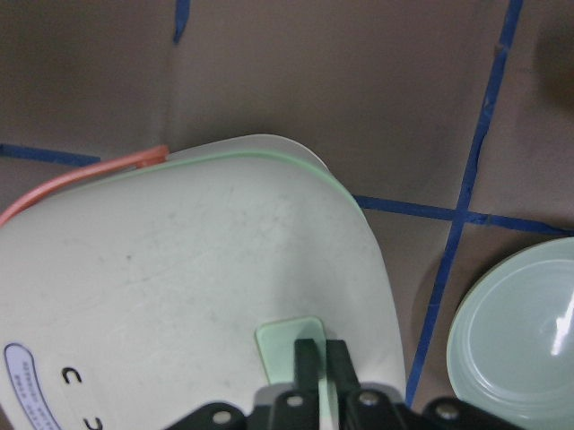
the surface at <432, 402> depth (from camera): 11.2 centimeters.
real distance the surface at <200, 295> to the surface at <211, 345>: 2.2 centimeters.
depth at the surface at <211, 345>: 16.9 centimeters.
nearer to lens (the surface at <200, 295> / the surface at <556, 103>): The surface at <200, 295>.
